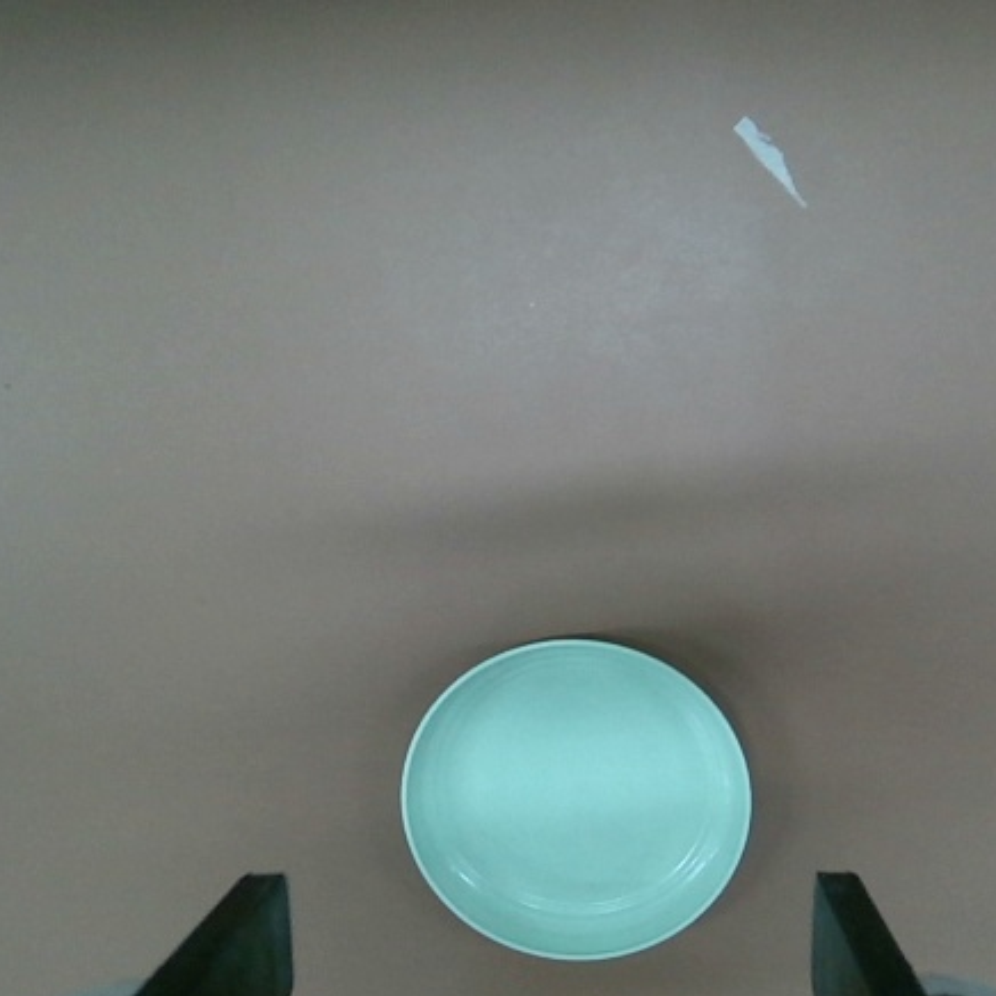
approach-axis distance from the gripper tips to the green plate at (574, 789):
35.2 cm
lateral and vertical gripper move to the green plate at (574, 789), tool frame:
1.1 cm left; 10.6 cm down
